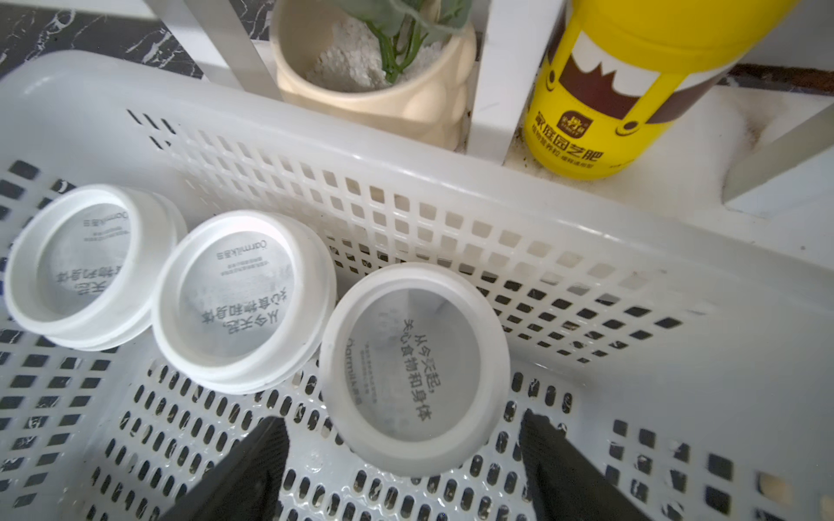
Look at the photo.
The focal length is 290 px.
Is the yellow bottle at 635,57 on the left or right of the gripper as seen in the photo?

Right

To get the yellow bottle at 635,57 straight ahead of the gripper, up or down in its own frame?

Up

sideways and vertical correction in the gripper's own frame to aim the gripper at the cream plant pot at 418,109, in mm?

5 millimetres to the right, 87 millimetres up

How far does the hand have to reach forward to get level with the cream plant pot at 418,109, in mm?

Around 79 millimetres

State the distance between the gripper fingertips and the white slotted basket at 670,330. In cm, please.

Around 10.3 centimetres

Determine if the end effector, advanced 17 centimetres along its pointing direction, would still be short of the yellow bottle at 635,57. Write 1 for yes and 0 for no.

0

